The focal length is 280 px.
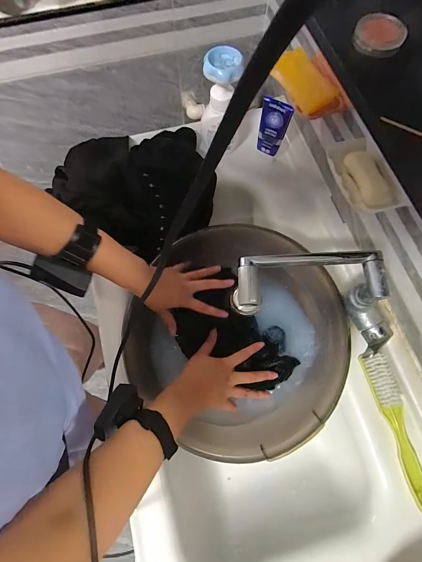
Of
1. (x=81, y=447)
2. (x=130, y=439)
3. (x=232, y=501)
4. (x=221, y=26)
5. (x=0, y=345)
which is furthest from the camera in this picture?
(x=221, y=26)

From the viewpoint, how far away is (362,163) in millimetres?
434

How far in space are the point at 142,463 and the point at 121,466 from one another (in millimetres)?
23

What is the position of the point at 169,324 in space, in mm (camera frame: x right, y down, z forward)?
(-76, 79, 520)

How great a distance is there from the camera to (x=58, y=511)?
0.248 meters

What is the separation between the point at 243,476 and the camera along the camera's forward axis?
55.0 centimetres

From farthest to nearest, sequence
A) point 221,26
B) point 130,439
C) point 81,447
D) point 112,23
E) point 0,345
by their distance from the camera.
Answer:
point 221,26 > point 112,23 > point 81,447 > point 130,439 > point 0,345

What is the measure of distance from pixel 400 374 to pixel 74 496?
1.640 feet

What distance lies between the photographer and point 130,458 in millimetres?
319

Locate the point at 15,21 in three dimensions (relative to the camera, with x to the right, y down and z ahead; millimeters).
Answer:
(-369, -491, 538)

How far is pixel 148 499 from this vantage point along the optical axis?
43.9 centimetres

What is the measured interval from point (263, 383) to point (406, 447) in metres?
0.242

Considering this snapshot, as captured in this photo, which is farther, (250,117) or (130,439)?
(250,117)

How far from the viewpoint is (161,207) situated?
0.541 metres

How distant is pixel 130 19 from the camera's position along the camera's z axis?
586 millimetres

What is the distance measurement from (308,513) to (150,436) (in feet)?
1.122

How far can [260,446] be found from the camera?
409 millimetres

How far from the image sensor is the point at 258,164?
626 millimetres

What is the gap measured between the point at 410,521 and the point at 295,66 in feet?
2.497

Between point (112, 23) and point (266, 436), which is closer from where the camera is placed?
point (266, 436)

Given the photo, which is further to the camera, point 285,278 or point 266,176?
point 266,176

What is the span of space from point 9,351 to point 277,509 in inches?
19.89

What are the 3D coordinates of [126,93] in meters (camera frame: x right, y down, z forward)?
(-0.217, -0.479, 0.728)
